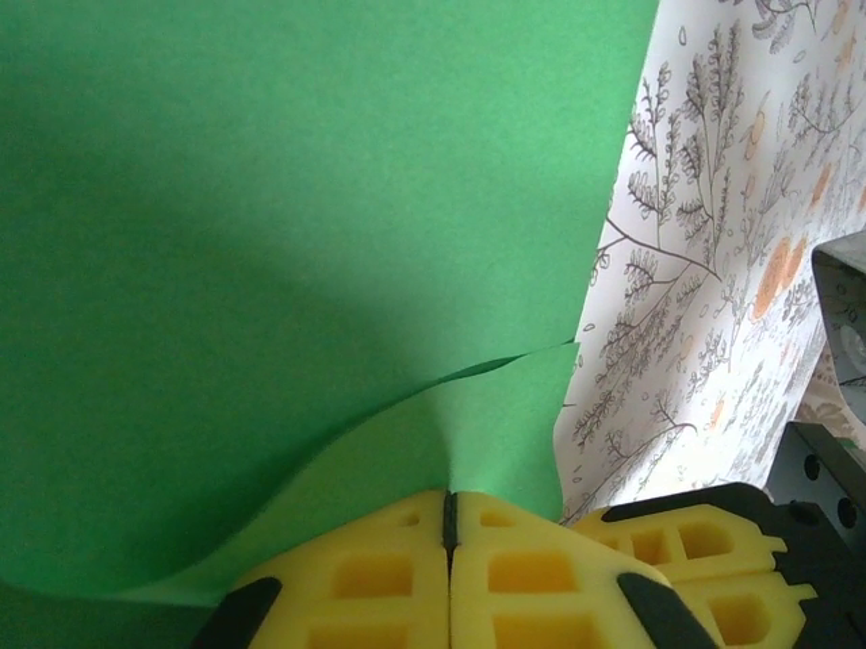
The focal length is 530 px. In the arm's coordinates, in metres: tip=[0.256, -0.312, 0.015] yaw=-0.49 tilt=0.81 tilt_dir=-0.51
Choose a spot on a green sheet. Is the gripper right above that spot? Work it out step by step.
Green sheet: at (287, 215)
Where the gripper would land: (426, 503)
Offset right in the image ≈ -0.019 m
Offset up in the image ≈ 0.058 m
Image right, in the arm's axes = (cos(yaw), sin(yaw)) = (cos(-0.49), sin(-0.49)) = (0.882, -0.471)
Image up, in the arm's axes = (-sin(yaw), cos(yaw)) = (0.471, 0.882)
Move = offset right * image right + offset up * image up = -0.019 * (0.882, -0.471) + 0.058 * (0.471, 0.882) = (0.011, 0.060) m
Goal = tip + move = (0.256, -0.312) + (0.011, 0.060) = (0.267, -0.252) m
Length of the move = sqrt(0.011^2 + 0.060^2) = 0.061 m
Lined up (within 0.02 m)? 0.061 >= 0.02, so no
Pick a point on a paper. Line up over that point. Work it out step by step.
Paper: at (744, 162)
Where the gripper would land: (426, 503)
Offset right in the image ≈ 0.130 m
Offset up in the image ≈ 0.045 m
Image right, in the arm's axes = (cos(yaw), sin(yaw)) = (cos(-0.49), sin(-0.49)) = (0.882, -0.471)
Image up, in the arm's axes = (-sin(yaw), cos(yaw)) = (0.471, 0.882)
Move = offset right * image right + offset up * image up = 0.130 * (0.882, -0.471) + 0.045 * (0.471, 0.882) = (0.136, -0.022) m
Goal = tip + move = (0.256, -0.312) + (0.136, -0.022) = (0.392, -0.334) m
Length of the move = sqrt(0.136^2 + (-0.022)^2) = 0.138 m
Already lined up (within 0.02 m)? 0.138 >= 0.02, so no
